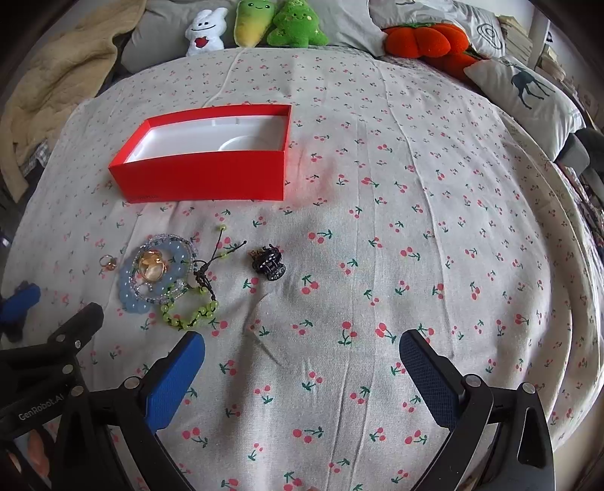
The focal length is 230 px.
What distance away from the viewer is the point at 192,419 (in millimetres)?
116

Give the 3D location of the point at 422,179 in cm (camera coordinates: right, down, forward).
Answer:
(13.7, -10.0, 22.9)

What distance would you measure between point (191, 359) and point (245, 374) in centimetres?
5.6

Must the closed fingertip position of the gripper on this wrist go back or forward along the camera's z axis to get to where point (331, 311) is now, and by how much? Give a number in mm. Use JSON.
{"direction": "forward", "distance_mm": 31}

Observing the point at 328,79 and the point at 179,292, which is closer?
the point at 179,292

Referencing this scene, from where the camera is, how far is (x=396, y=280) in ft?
0.58

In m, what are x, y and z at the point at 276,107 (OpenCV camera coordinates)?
(-0.028, -0.165, 0.201)

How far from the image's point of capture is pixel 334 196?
206 millimetres

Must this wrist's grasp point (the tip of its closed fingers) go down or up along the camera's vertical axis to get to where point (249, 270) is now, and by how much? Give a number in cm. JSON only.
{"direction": "up", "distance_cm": 3.3}

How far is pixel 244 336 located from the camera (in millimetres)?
149

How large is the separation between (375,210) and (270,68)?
0.36 meters

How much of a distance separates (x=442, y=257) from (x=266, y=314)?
160 mm

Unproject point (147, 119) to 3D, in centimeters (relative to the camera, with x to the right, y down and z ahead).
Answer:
(-18.5, -17.4, 18.8)

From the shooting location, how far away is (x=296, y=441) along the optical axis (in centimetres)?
11.7

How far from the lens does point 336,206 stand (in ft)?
0.66

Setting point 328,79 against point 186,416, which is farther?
point 328,79

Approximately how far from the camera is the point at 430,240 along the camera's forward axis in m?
0.19

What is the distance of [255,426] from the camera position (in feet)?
0.38

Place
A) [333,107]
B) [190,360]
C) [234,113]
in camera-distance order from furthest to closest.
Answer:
1. [333,107]
2. [234,113]
3. [190,360]

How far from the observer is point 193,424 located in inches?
4.48

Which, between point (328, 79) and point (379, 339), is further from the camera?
point (328, 79)

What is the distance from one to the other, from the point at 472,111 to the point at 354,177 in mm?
388

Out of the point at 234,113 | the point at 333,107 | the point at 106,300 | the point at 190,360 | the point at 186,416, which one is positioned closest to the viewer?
the point at 190,360

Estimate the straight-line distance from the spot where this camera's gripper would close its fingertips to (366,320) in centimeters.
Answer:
5.1

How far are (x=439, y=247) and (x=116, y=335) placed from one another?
0.29m

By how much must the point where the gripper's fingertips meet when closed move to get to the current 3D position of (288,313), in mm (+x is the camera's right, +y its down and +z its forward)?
(-11, -4, 29)

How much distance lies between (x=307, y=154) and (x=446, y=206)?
0.16m
